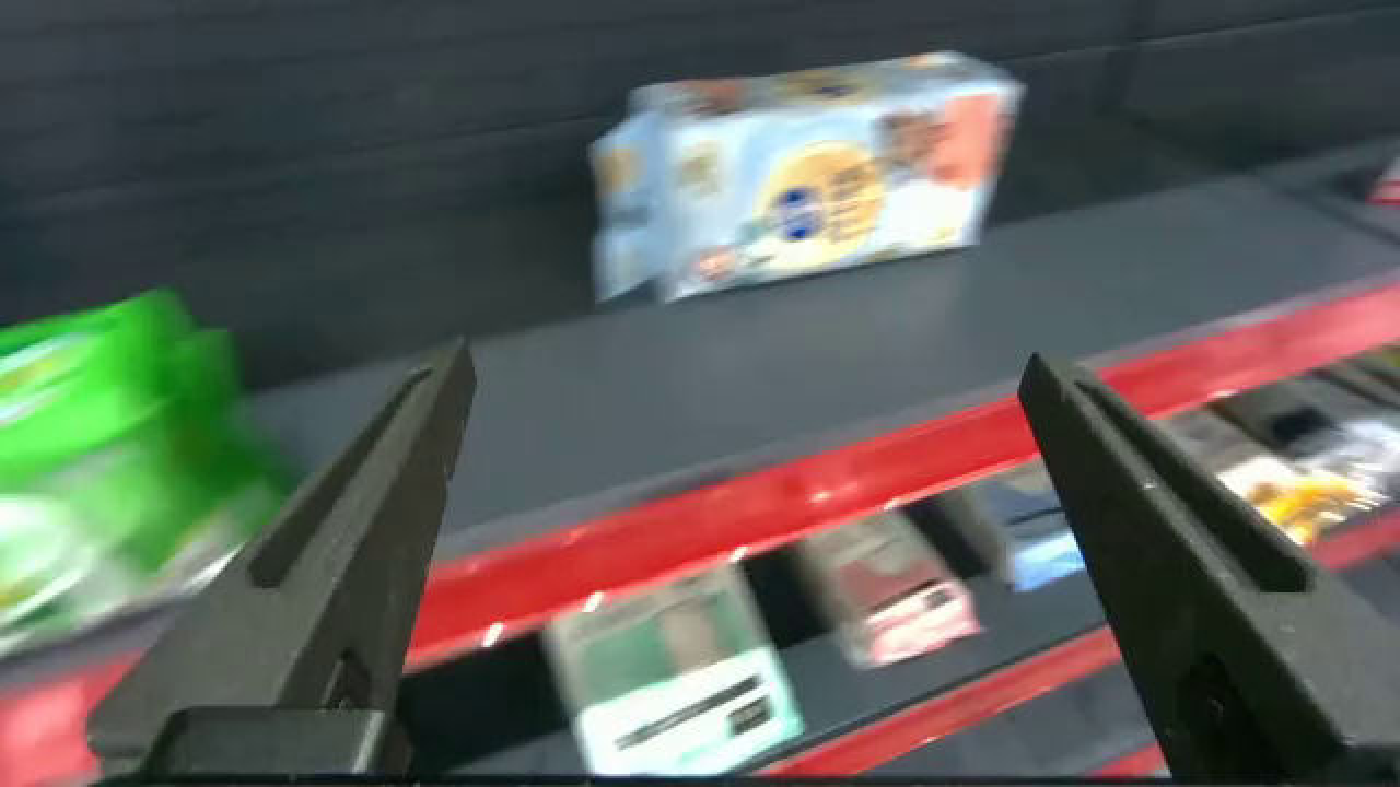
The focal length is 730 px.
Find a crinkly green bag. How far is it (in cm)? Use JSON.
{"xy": [110, 457], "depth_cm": 24.9}
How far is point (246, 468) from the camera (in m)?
0.30
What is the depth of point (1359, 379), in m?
0.85
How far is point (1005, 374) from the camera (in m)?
0.38
